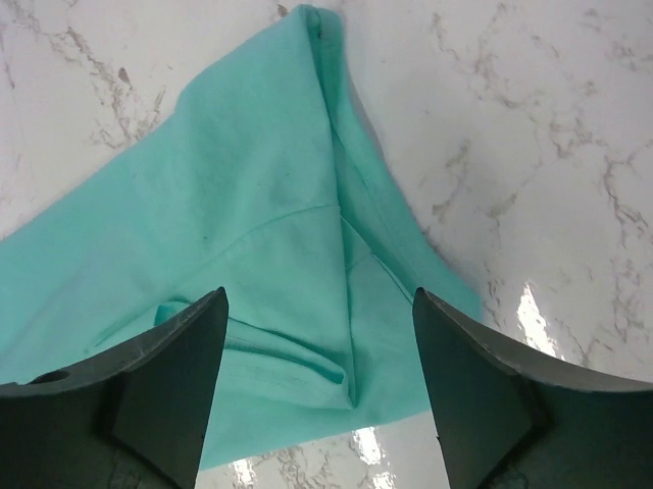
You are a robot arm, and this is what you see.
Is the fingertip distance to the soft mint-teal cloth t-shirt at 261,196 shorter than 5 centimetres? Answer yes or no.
no
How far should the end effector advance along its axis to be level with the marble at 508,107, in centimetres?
9.7 centimetres
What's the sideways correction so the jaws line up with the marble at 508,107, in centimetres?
9.3 centimetres right
